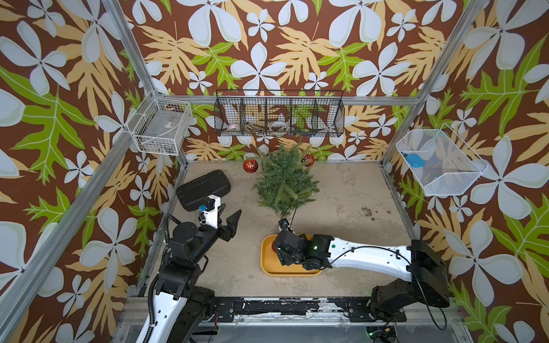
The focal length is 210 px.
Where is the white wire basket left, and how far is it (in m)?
(159, 126), 0.872 m
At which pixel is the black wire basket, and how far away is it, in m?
(242, 112), 0.981 m
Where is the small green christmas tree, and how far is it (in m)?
(284, 183), 0.773 m
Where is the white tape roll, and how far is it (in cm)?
(278, 125), 100.2 cm
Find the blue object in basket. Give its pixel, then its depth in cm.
(416, 160), 87.0 cm
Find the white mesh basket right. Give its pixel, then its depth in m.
(450, 168), 0.795 m
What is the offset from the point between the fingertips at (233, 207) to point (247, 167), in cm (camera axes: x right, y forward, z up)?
3.7, 7.1, 13.5
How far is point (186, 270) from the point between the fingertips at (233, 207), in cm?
23.5
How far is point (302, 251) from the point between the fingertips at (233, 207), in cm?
26.1
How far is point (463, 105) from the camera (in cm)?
74.1
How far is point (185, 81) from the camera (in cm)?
90.0
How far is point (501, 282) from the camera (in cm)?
60.9
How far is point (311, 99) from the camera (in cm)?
93.3
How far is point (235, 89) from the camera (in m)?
0.93
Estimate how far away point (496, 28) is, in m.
0.64
